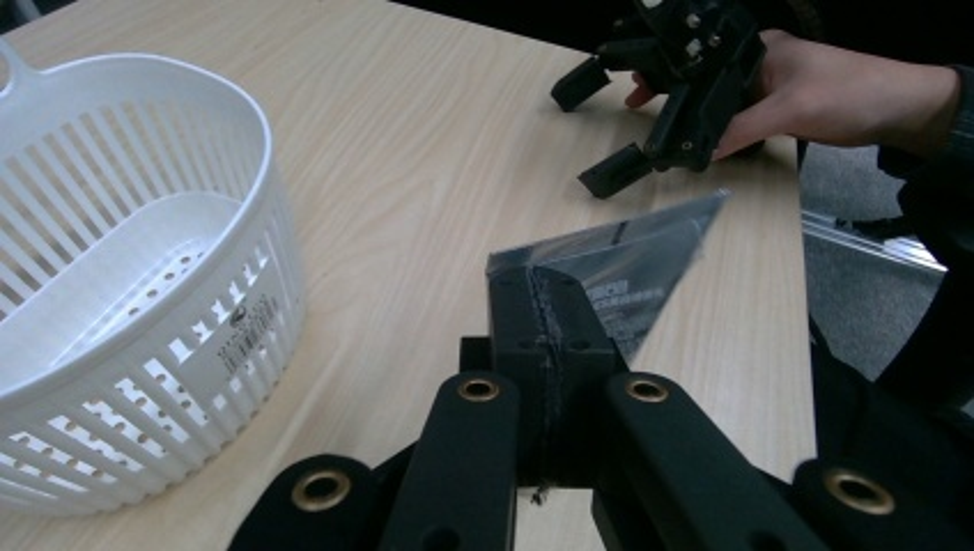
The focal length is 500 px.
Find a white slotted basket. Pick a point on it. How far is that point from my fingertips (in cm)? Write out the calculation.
Where the fingertips would meet: at (529, 308), depth ≈ 11.4 cm
White slotted basket: at (152, 304), depth ≈ 13.2 cm
Forward = object depth - fingertip depth = 13.2 - 11.4 = 1.8 cm
Right of the fingertips ≈ -9.9 cm
Down from the fingertips ≈ 0.0 cm
Straight-line distance = √(forward² + right² + down²) = √(1.8² + (-9.9)² + 0.0²) = 10.1 cm
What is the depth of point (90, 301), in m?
0.231
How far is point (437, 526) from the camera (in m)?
0.049
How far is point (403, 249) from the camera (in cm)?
28.5
